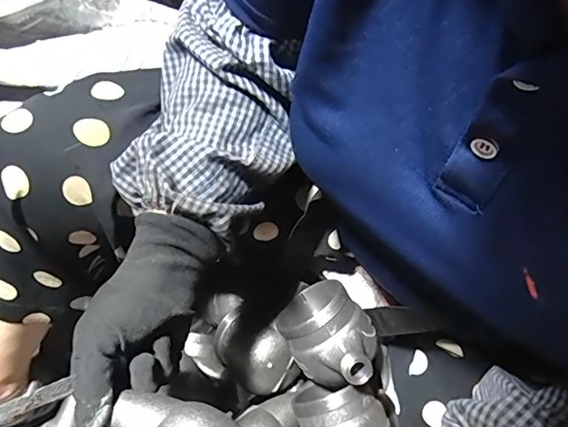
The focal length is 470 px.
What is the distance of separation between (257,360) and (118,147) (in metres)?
0.254

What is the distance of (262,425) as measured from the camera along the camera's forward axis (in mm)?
448

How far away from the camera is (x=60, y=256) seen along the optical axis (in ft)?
1.409

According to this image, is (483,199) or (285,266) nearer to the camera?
(483,199)

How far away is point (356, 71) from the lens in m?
0.246

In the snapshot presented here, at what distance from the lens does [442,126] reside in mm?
220

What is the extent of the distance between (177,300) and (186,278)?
17mm

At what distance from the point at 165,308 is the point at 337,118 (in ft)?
0.581

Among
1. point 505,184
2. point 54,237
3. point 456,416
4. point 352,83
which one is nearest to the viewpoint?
point 505,184

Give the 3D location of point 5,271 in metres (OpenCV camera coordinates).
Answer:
(-0.261, 0.055, 0.440)

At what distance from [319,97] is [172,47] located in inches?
6.57

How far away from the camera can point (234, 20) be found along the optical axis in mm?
330

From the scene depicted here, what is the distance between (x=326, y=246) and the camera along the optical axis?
18.10 inches

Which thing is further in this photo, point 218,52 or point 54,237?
point 54,237

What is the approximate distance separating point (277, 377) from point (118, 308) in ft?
0.766

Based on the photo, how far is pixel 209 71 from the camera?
35.9cm

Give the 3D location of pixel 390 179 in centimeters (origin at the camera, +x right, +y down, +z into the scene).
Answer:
(5.9, -1.9, 26.1)

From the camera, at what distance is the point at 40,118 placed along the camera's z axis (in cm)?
37.5

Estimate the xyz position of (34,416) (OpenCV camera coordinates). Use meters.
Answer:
(-0.326, 0.265, 0.612)

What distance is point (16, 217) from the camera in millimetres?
382

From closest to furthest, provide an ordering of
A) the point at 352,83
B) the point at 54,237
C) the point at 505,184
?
the point at 505,184, the point at 352,83, the point at 54,237

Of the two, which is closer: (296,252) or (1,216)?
(1,216)

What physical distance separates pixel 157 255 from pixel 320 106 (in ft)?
0.509
